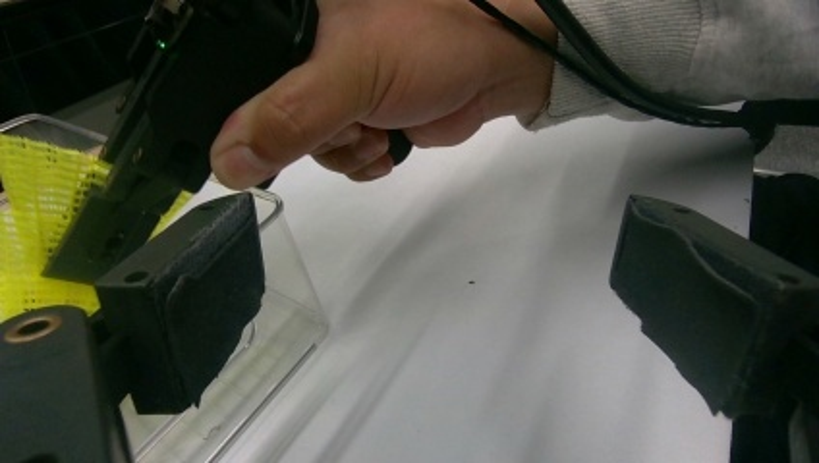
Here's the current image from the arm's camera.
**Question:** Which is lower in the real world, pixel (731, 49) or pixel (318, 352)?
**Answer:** pixel (318, 352)

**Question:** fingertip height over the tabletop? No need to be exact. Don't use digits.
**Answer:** nine centimetres

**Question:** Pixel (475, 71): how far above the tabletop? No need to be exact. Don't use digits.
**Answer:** ten centimetres

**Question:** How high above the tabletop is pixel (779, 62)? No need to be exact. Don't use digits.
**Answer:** eight centimetres

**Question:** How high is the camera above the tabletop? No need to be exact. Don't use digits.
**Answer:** sixteen centimetres

